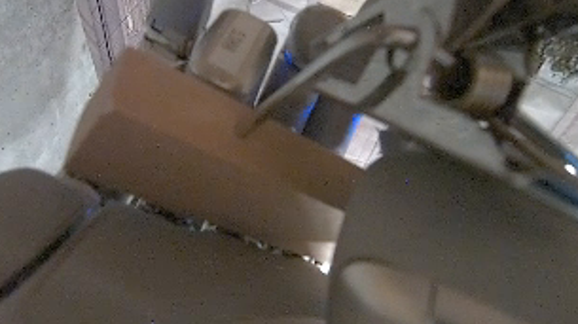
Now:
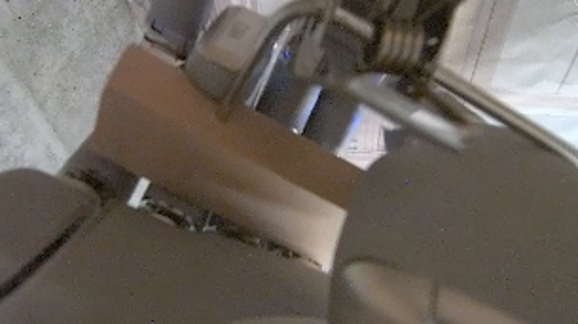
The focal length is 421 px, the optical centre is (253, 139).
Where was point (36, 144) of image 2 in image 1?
out of view
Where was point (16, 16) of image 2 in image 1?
out of view
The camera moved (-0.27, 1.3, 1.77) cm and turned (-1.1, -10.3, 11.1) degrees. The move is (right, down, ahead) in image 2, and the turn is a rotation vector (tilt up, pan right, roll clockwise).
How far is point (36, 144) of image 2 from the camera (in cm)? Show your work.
In image 1: out of view, so can't triangulate
Depth ≈ 68.3 cm
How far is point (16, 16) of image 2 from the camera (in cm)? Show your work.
In image 1: out of view, so can't triangulate
Depth ≈ 60.3 cm
